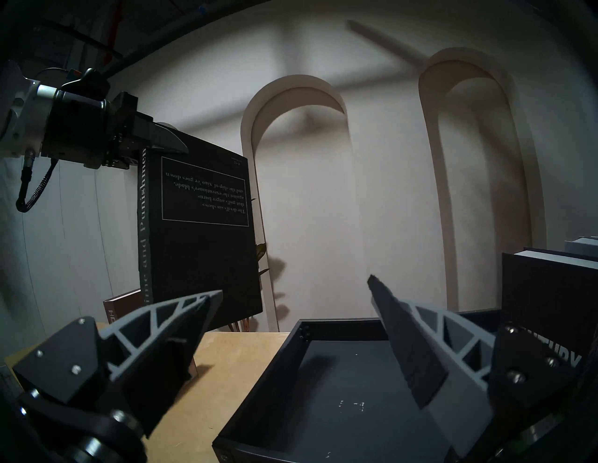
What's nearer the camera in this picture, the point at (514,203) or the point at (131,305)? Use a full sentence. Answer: Of the point at (514,203) and the point at (131,305), the camera is closer to the point at (131,305).
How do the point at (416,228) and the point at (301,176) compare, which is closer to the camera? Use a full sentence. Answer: Checking the point at (416,228) against the point at (301,176), the one with less depth is the point at (416,228).
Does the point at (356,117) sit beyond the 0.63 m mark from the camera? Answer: Yes.
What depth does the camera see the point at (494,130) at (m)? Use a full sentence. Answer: The point at (494,130) sits 1.41 m from the camera.
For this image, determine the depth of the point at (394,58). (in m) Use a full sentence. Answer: In camera coordinates, the point at (394,58) has a depth of 1.38 m.
